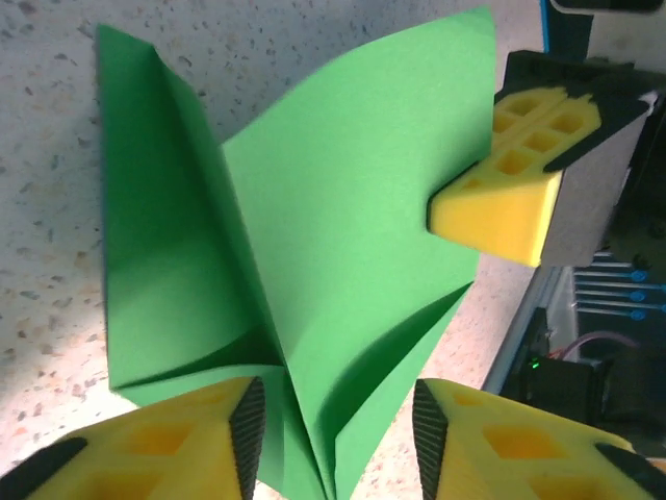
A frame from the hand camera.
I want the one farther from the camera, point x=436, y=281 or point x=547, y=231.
Point x=436, y=281
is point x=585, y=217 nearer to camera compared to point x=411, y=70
No
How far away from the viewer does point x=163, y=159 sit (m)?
0.122 m
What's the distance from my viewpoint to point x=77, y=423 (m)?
0.109 m
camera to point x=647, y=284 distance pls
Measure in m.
0.620 m
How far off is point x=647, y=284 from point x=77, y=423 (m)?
0.756 m
